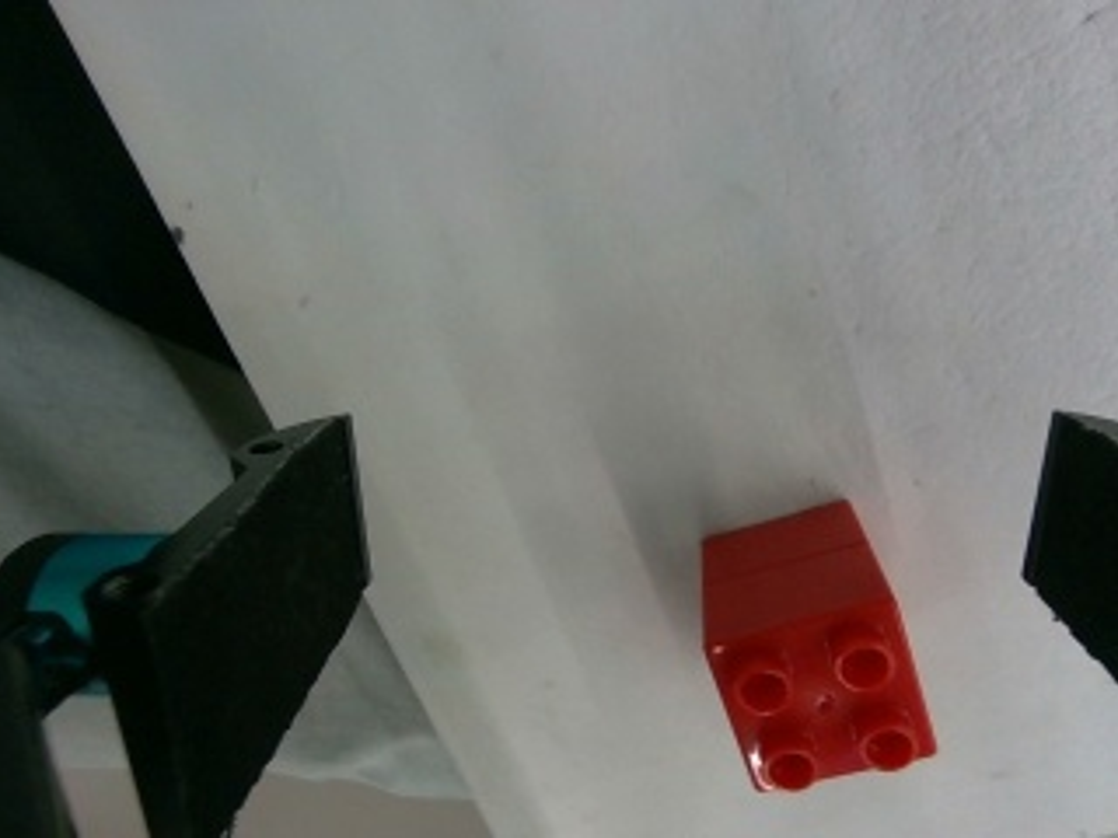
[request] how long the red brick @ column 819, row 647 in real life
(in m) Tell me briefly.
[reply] The maximum extent of the red brick @ column 819, row 647 is roughly 0.047 meters.
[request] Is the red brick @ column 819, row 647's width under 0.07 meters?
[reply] yes
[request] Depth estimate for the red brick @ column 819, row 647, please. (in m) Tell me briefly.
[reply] The red brick @ column 819, row 647 is at a depth of 0.121 meters.
